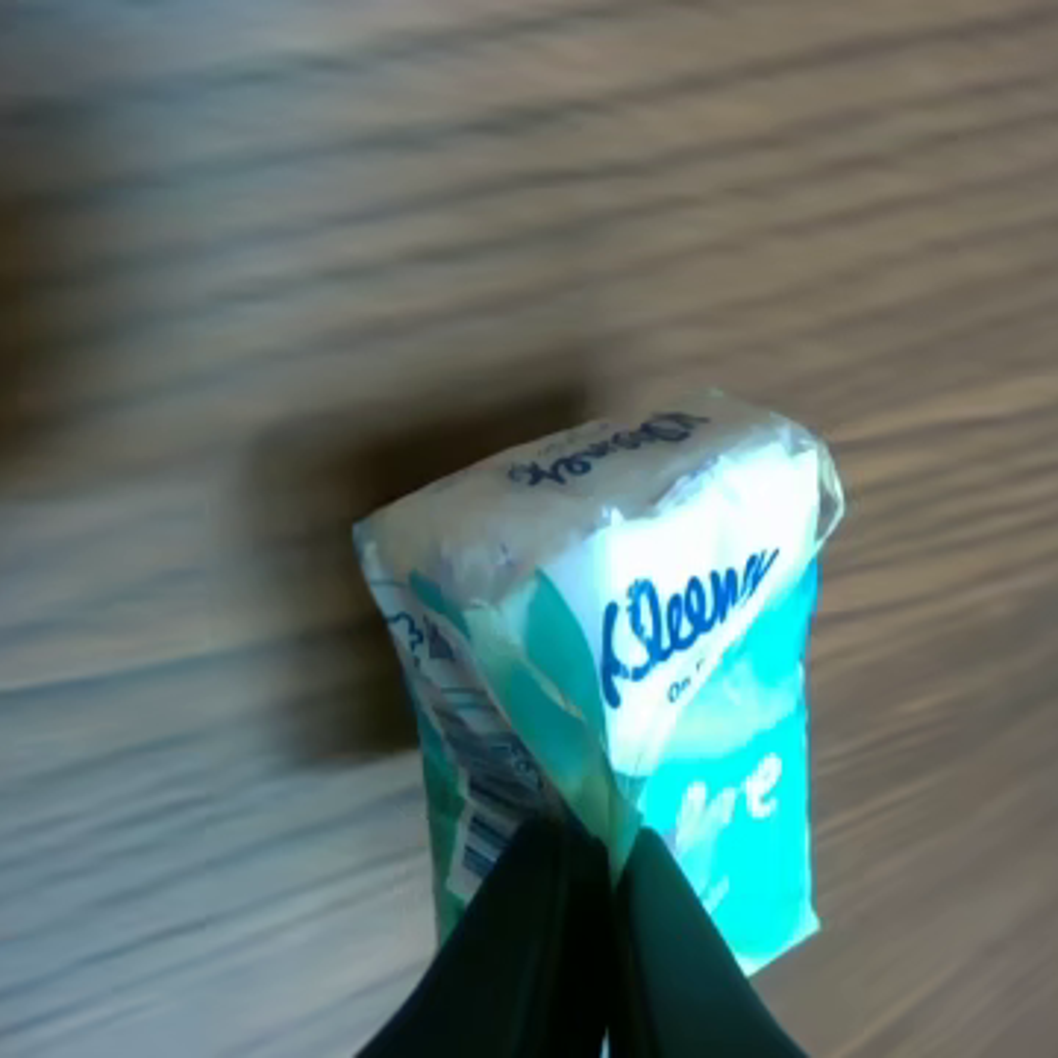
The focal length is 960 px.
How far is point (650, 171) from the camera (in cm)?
13.1
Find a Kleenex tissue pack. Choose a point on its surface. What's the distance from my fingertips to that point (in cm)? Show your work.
Where the fingertips would meet: pixel (575, 869), depth: about 9.5 cm
Kleenex tissue pack: pixel (592, 574), depth: about 8.4 cm
Ahead = object depth - fingertip depth = 8.4 - 9.5 = -1.1 cm
Right of the fingertips: about 0.2 cm
Down from the fingertips: about -3.0 cm
Straight-line distance = sqrt(ahead^2 + right^2 + down^2) = sqrt((-1.1)^2 + 0.2^2 + (-3.0)^2) = 3.2 cm
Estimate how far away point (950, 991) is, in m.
0.26
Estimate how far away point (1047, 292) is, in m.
0.18
